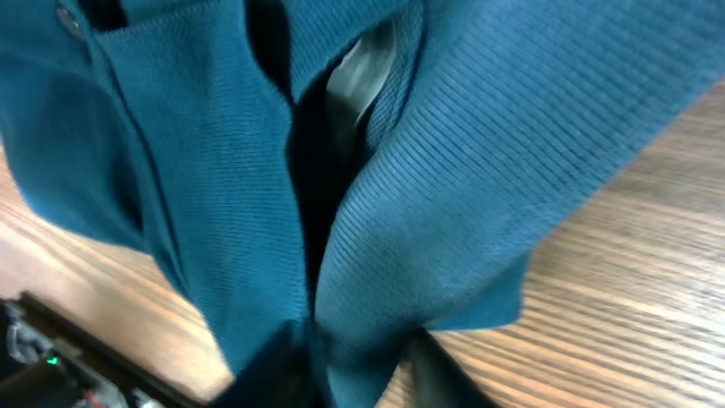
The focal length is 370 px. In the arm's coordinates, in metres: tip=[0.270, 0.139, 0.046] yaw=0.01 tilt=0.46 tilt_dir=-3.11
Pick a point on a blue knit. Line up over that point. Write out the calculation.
Blue knit: at (421, 258)
Where the gripper would land: (358, 337)
Offset right in the picture ≈ 0.013 m
Offset up in the picture ≈ 0.024 m
Picture right, in the arm's axes = (cos(yaw), sin(yaw)) = (cos(0.01), sin(0.01)) = (1.000, 0.010)
Picture up, in the arm's axes = (-sin(yaw), cos(yaw)) = (-0.010, 1.000)
Move = offset right × picture right + offset up × picture up = 0.013 × (1.000, 0.010) + 0.024 × (-0.010, 1.000) = (0.013, 0.024) m
New position = tip + move = (0.270, 0.139) + (0.013, 0.024) = (0.283, 0.163) m
Length of the move = √(0.013² + 0.024²) = 0.027 m
Lined up already (within 0.02 m)? 0.027 ≥ 0.02, so no
